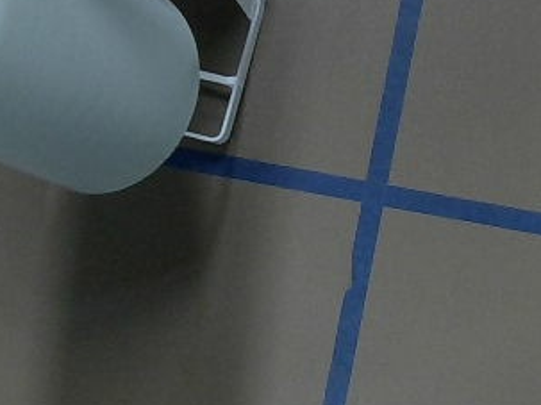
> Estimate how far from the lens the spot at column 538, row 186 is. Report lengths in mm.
358 mm
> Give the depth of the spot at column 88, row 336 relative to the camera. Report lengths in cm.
38.1 cm
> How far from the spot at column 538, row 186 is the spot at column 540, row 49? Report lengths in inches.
2.4 in
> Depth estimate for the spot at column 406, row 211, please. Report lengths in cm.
36.5 cm
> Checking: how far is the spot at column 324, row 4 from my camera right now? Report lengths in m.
0.367 m
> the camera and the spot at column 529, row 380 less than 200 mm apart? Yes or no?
no
